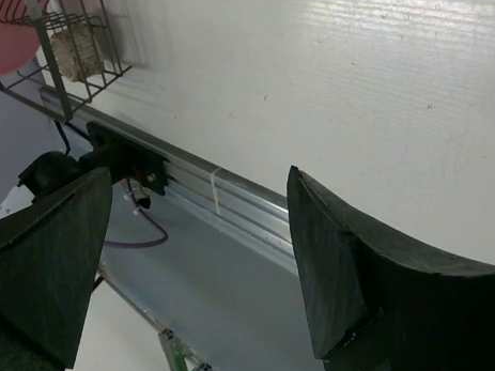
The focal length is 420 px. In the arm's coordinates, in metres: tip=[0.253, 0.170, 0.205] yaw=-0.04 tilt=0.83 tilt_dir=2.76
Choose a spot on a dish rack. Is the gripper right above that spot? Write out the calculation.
Dish rack: pixel (34, 3)
Where the gripper would land: (432, 27)
Offset right in the image ≈ -0.334 m
Offset up in the image ≈ -0.042 m (as if seen from straight overhead; perspective puts the point's pixel above the landing spot)
Image right, in the arm's axes = (cos(yaw), sin(yaw)) = (cos(-0.04), sin(-0.04)) = (0.999, -0.040)
Image up, in the arm's axes = (-sin(yaw), cos(yaw)) = (0.040, 0.999)
Move = offset right × image right + offset up × image up = -0.334 × (0.999, -0.040) + (-0.042) × (0.040, 0.999) = (-0.335, -0.029) m
Target = tip + move = (0.253, 0.170) + (-0.335, -0.029) = (-0.082, 0.141) m
Distance to move = √((-0.335)² + (-0.029)²) = 0.336 m
Lined up (within 0.02 m)? 0.336 ≥ 0.02, so no
